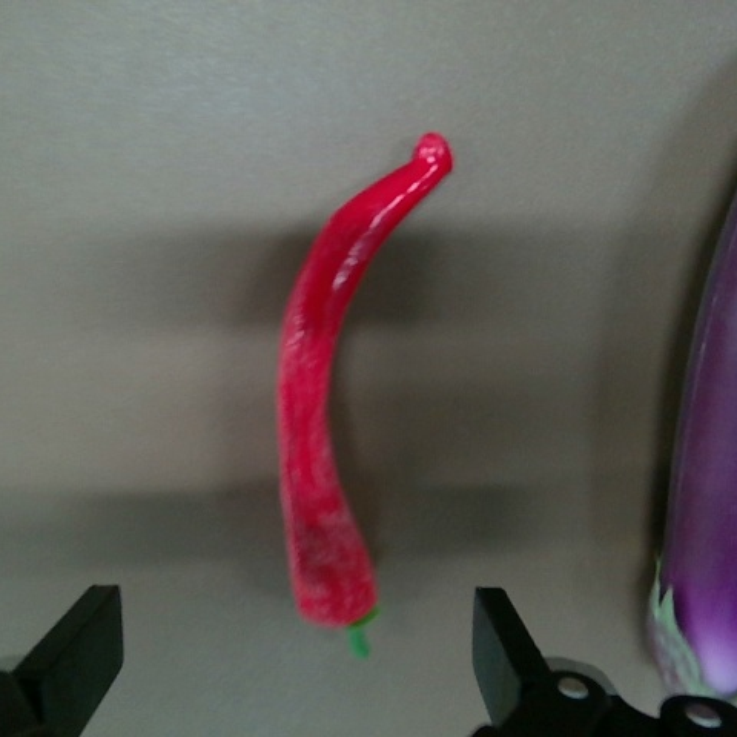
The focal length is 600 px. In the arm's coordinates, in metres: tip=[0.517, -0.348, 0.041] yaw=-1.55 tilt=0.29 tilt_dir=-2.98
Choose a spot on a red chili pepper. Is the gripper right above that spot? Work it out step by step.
Red chili pepper: pixel (333, 582)
Spot straight below the gripper: (300, 527)
Gap right in the image ≈ 0.011 m
Gap up in the image ≈ -0.022 m
Image right, in the arm's axes = (cos(yaw), sin(yaw)) = (cos(-1.55), sin(-1.55)) = (0.021, -1.000)
Image up, in the arm's axes = (-sin(yaw), cos(yaw)) = (1.000, 0.021)
Move = gap right × image right + gap up × image up = 0.011 × (0.021, -1.000) + (-0.022) × (1.000, 0.021) = (-0.022, -0.011) m
New position = tip + move = (0.517, -0.348) + (-0.022, -0.011) = (0.495, -0.359) m
Distance to move = √((-0.022)² + (-0.011)²) = 0.025 m
Lined up (within 0.02 m)? 0.025 ≥ 0.02, so no
